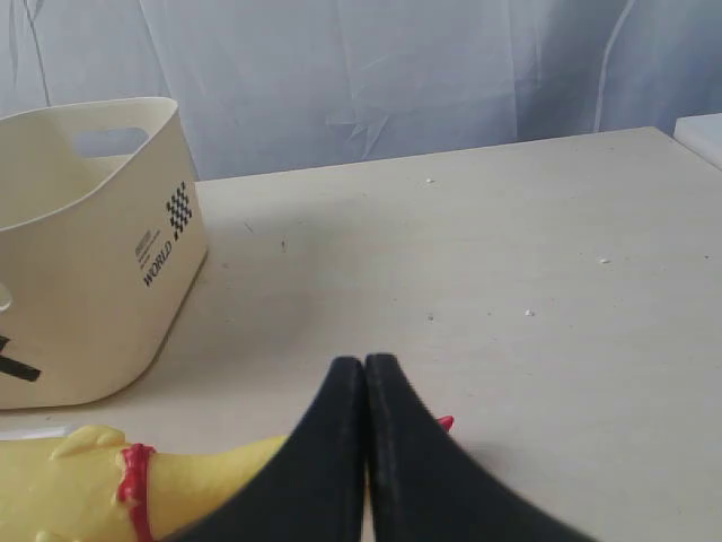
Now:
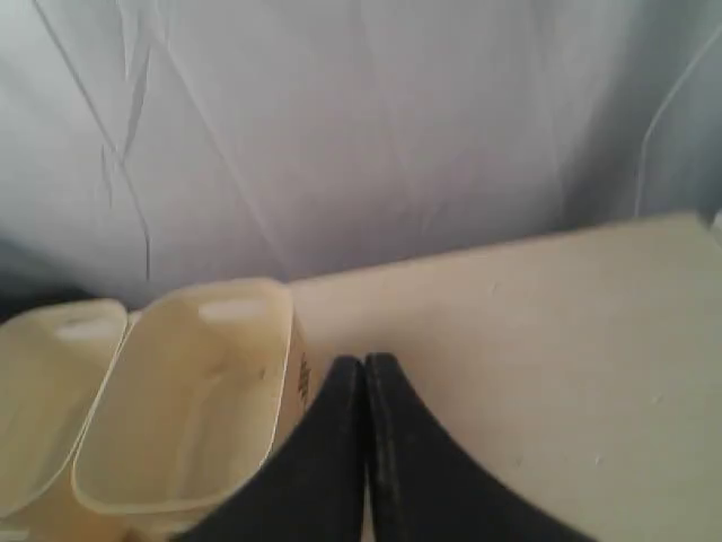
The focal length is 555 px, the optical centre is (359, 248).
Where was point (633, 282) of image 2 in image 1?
[591, 170]
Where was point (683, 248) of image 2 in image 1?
[645, 148]
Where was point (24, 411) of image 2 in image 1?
out of view
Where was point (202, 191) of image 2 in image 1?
[119, 73]
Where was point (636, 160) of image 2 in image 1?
[596, 78]
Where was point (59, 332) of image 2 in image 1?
out of view
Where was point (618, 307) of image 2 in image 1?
[574, 186]
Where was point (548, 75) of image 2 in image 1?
out of view
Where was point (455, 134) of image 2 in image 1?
[405, 24]
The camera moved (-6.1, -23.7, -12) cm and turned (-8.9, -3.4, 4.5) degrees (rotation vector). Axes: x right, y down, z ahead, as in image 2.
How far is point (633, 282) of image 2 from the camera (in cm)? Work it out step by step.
Same point in image 1: (591, 170)
Lens distortion: small
With the camera's turn undone = (591, 170) rotated by (8.9, 3.4, -4.5) degrees = (630, 55)
Disparity in y = 55 - 282 = -227 px
Pixels from centre = 55 - 248 = -193 px
Depth = (focal length * move down - pixels from centre * move ahead) / disparity = (555 * (-23.7) - (-193) * (-12)) / (-227) = (-13153.5 - 2316) / (-227) = -15469.5 / (-227) = 68.1 cm
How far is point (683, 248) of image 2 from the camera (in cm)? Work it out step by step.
Same point in image 1: (645, 148)
Lens distortion: small
With the camera's turn undone = (645, 148) rotated by (8.9, 3.4, -4.5) degrees = (689, 25)
Disparity in y = 25 - 248 = -223 px
Pixels from centre = 25 - 248 = -223 px
Depth = (focal length * move down - pixels from centre * move ahead) / disparity = (555 * (-23.7) - (-223) * (-12)) / (-223) = (-13153.5 - 2676) / (-223) = -15829.5 / (-223) = 71.0 cm
